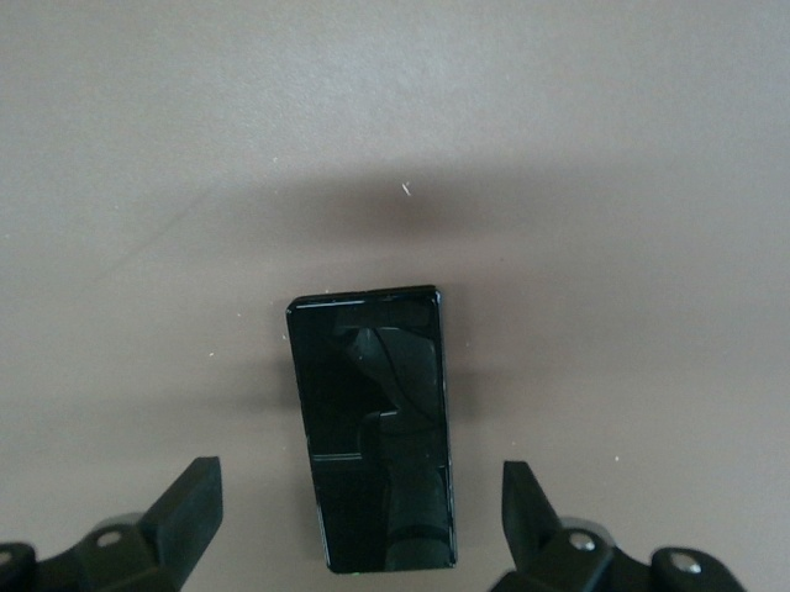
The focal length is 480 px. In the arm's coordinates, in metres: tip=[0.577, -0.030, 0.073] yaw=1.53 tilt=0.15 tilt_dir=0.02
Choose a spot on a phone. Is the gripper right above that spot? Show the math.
Phone: pixel (368, 350)
Spot straight below the gripper: (372, 387)
Error right in the image ≈ -0.002 m
Error up in the image ≈ 0.019 m
Image right, in the arm's axes = (cos(yaw), sin(yaw)) = (cos(1.53), sin(1.53)) = (0.041, 0.999)
Image up, in the arm's axes = (-sin(yaw), cos(yaw)) = (-0.999, 0.041)
Move = error right × image right + error up × image up = -0.002 × (0.041, 0.999) + 0.019 × (-0.999, 0.041) = (-0.019, -0.001) m
Target = tip + move = (0.577, -0.030) + (-0.019, -0.001) = (0.558, -0.031) m
Length of the move = √((-0.019)² + (-0.001)²) = 0.019 m
Lined up (within 0.02 m)? 0.019 < 0.02, so yes
